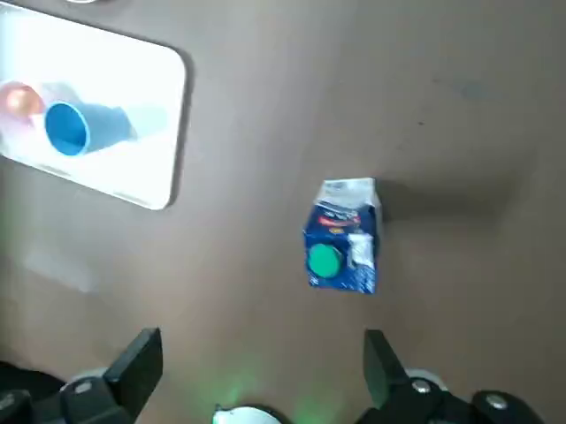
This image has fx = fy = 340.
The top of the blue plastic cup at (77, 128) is 106 millimetres above the tabletop.
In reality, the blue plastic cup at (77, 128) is 71 millimetres wide.
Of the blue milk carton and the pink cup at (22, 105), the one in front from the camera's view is the blue milk carton.
